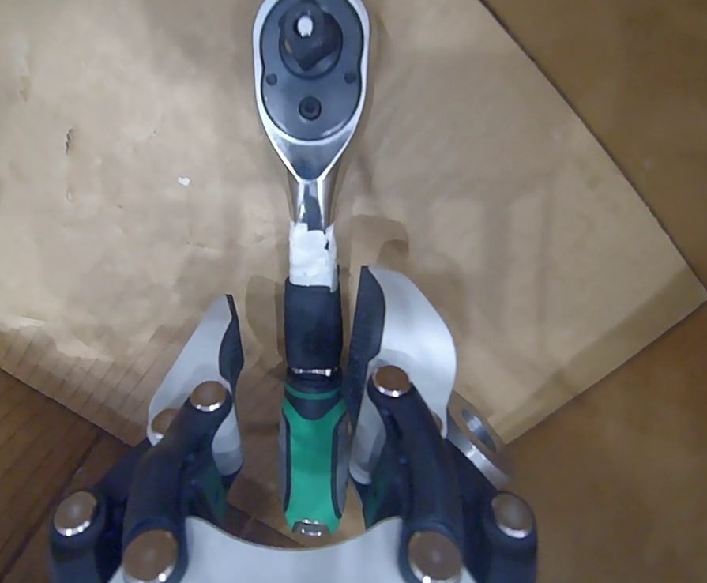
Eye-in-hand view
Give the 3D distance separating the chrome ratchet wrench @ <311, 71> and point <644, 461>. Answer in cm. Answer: That's roughly 17.5 centimeters.
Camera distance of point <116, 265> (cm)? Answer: The depth is 14.4 centimeters.
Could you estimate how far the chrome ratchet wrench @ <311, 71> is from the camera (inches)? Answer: Somewhere near 4.1 inches.
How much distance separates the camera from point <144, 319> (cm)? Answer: Around 15.4 centimeters.
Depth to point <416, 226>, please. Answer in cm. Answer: About 14.7 centimeters.
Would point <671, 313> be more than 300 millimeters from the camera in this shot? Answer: No
